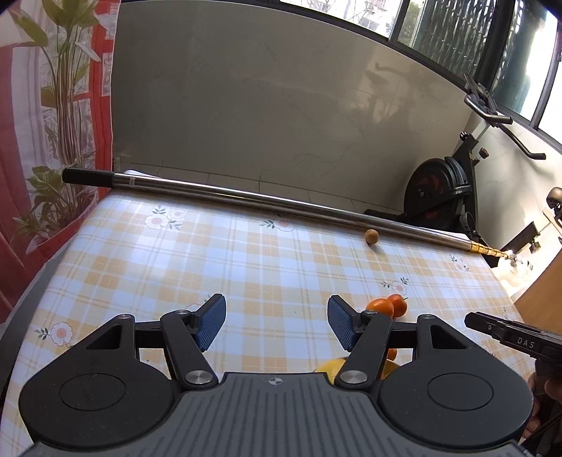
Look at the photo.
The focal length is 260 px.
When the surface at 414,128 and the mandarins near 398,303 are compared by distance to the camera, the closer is the mandarins near 398,303.
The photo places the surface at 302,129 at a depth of 53 inches.
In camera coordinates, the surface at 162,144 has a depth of 52 inches.
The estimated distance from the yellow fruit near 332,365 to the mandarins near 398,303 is 7 inches.
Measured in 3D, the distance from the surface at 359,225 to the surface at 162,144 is 50 inches.
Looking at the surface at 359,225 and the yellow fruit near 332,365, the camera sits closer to the yellow fruit near 332,365.
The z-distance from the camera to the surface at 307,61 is 43 inches.
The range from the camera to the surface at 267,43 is 40 inches.
